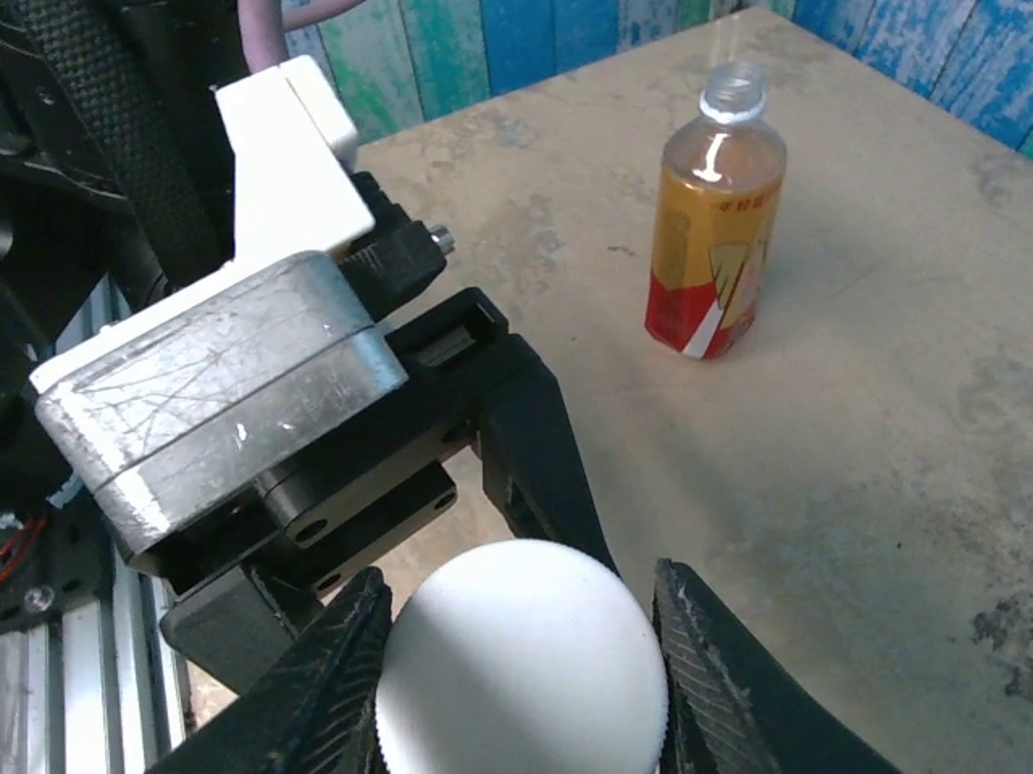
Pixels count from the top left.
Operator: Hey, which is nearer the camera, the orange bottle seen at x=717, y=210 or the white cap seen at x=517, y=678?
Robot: the white cap
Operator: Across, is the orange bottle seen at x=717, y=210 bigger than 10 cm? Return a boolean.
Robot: false
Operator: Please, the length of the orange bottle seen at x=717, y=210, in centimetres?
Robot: 17.9 cm
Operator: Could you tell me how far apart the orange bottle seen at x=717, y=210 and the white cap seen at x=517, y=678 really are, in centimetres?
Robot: 29.7 cm
